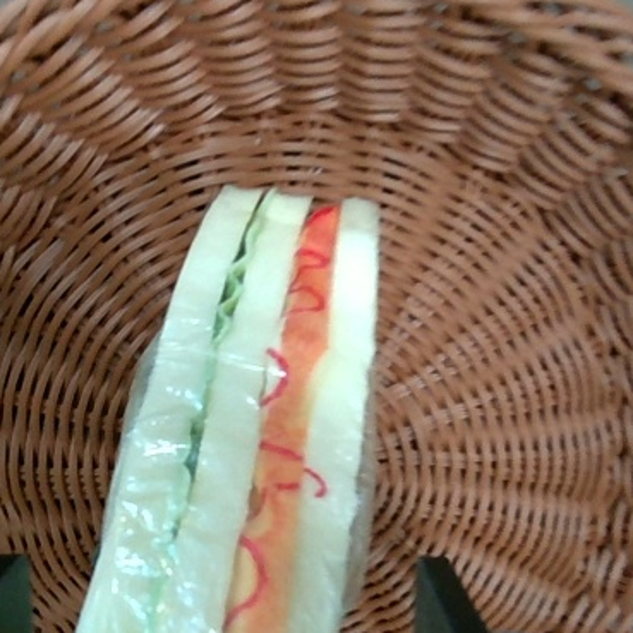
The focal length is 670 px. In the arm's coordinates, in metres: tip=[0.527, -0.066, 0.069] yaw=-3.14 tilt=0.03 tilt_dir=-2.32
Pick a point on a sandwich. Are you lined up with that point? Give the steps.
Sandwich: at (247, 500)
Going straight down, the gripper lands at: (228, 566)
Offset right in the picture ≈ 0.006 m
Offset up in the picture ≈ 0.026 m
Picture right, in the arm's axes = (cos(yaw), sin(yaw)) = (cos(-3.14), sin(-3.14)) = (-1.000, -0.002)
Picture up, in the arm's axes = (-sin(yaw), cos(yaw)) = (0.002, -1.000)
Move = offset right * picture right + offset up * picture up = 0.006 * (-1.000, -0.002) + 0.026 * (0.002, -1.000) = (-0.006, -0.026) m
Target = tip + move = (0.527, -0.066) + (-0.006, -0.026) = (0.521, -0.092) m
Length of the move = sqrt((-0.006)^2 + (-0.026)^2) = 0.027 m
Lined up (within 0.02 m)? 0.027 >= 0.02, so no
